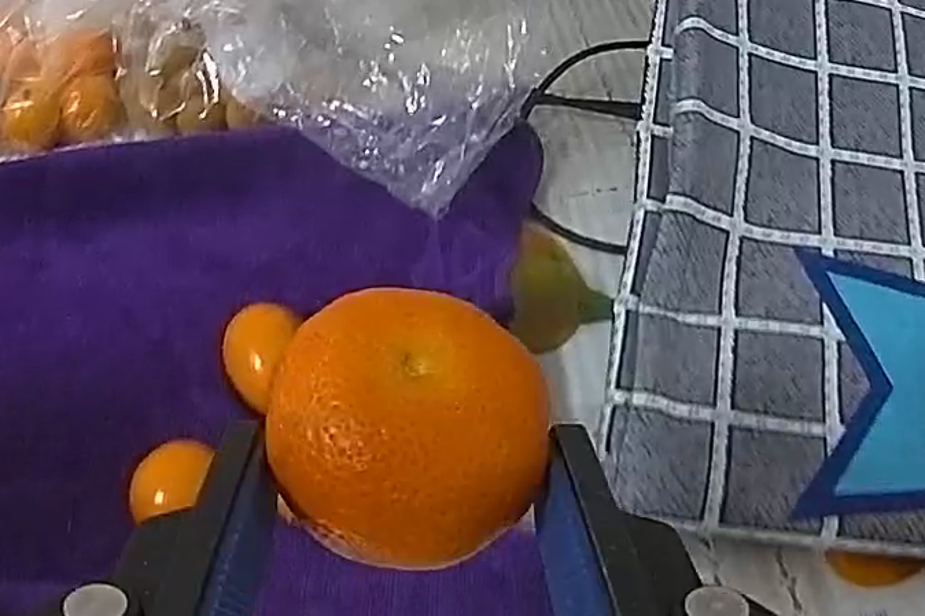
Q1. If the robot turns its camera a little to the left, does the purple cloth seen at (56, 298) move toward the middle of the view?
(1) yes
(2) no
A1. 1

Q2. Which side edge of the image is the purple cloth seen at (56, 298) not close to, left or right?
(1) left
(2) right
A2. 2

